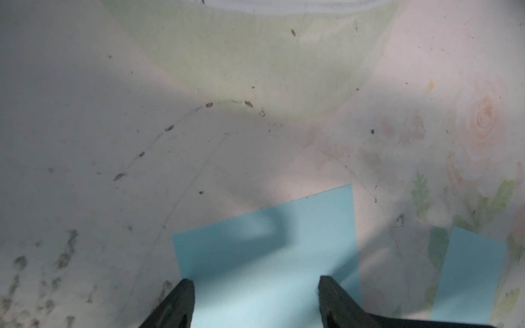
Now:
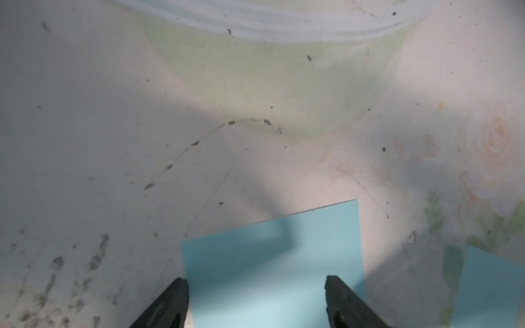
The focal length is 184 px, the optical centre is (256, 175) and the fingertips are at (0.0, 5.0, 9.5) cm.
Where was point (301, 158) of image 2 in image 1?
[286, 142]
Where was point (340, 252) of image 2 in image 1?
[332, 239]
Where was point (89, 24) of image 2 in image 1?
out of view
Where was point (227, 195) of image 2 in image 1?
[207, 184]
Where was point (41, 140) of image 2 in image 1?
out of view
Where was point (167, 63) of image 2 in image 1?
[133, 38]
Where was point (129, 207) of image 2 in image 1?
[98, 199]
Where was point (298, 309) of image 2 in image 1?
[291, 300]
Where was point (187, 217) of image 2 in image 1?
[165, 208]
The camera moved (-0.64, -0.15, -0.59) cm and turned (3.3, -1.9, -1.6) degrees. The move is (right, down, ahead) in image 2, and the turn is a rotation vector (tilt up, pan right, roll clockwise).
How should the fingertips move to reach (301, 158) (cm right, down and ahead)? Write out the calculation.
Match in image 1: (286, 142)
Lens distortion: small
With the camera's turn undone = (286, 142) rotated by (-3.3, 1.9, 1.6) degrees = (293, 154)
Shift in x = 293 - 301 = -8 px, too small to triangulate
Depth ≈ 11.7 cm
Right of the camera = (x - centre x) * depth / focal length = (301 - 256) * 11.7 / 184 = 2.9 cm
Down from the camera = (y - centre y) * depth / focal length = (158 - 175) * 11.7 / 184 = -1.1 cm
Offset = (right, down, depth) - fingertips = (2.9, -1.1, 11.7) - (0.0, 5.0, 9.5) = (2.9, -6.1, 2.2) cm
Between the fingers? no
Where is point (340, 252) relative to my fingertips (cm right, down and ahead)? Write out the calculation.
Match in image 1: (332, 239)
Lens distortion: small
With the camera's turn undone = (332, 239) rotated by (-3.3, 1.9, 1.6) degrees = (339, 254)
Shift in y = 254 - 252 = 2 px, too small to triangulate
Depth ≈ 12.8 cm
Right of the camera ≈ 5.9 cm
Down from the camera ≈ 5.0 cm
Offset = (right, down, depth) - fingertips = (5.9, 5.0, 12.8) - (0.0, 5.0, 9.5) = (5.9, 0.0, 3.3) cm
Between the fingers? no
